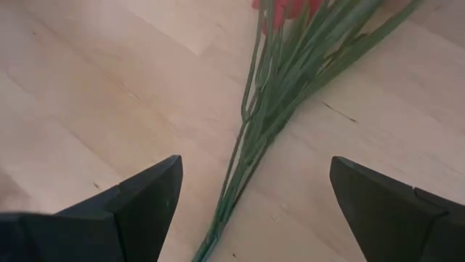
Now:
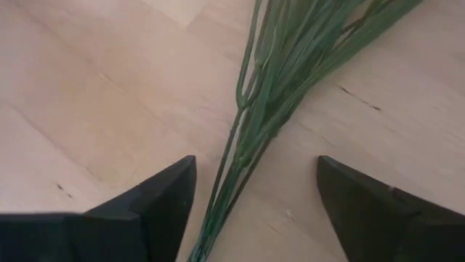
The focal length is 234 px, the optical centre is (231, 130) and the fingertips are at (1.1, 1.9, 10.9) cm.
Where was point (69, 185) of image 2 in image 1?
[103, 184]
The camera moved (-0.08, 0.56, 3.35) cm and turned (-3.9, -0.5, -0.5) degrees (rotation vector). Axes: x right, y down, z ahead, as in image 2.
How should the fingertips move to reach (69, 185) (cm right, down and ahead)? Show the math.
Same point in image 1: (103, 184)
Lens distortion: small
Corrected for the turn = (103, 184) rotated by (3.9, 0.5, 0.5) degrees = (107, 166)
Disparity in x = 107 − 69 = 38 px
Pixels from centre = 107 − 231 = -124 px
Depth = (focal length × move right − pixels from centre × move ahead) / disparity = (234 × (-0.08) − (-124) × 3.35) / 38 = (-18.72 − (-415.4)) / 38 = 396.68 / 38 = 10.4 cm
Right of the camera = (x − centre x) × depth / focal length = (69 − 231) × 10.4 / 234 = -7.2 cm
Down from the camera = (y − centre y) × depth / focal length = (185 − 130) × 10.4 / 234 = 2.4 cm
From the fingertips = (right, down, depth) − fingertips = (-7.2, 2.4, 10.4) − (1.1, 1.9, 10.9) = (-8.3, 0.5, -0.5) cm
Between the fingers? no
